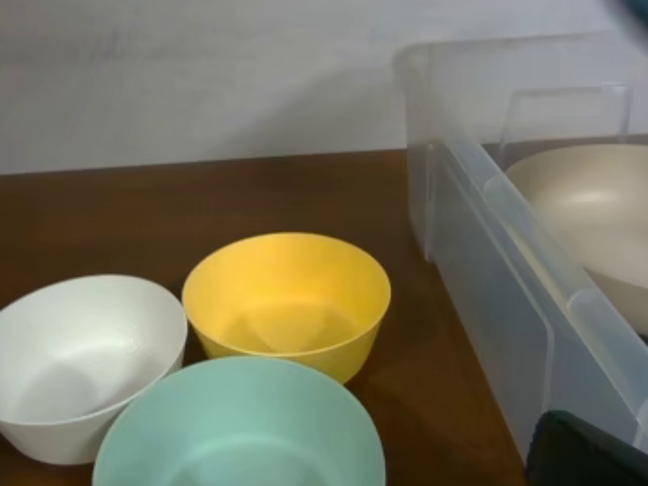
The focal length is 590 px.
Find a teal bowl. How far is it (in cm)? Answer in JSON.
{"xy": [238, 479], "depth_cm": 28.0}
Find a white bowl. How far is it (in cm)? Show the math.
Pixel: (81, 344)
Endpoints: (2, 431), (143, 279)
Size in the image = sqrt((143 - 2)^2 + (431 - 279)^2) = 207 px
Actual size: about 11.6 cm
Distance from the camera = focal length * actual size / size in the image = 590 * 11.6 / 207 = 33.1 cm
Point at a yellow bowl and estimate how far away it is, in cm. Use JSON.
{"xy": [288, 292], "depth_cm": 39.8}
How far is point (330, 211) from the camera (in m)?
0.512
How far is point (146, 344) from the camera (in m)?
0.360
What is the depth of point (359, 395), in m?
0.327
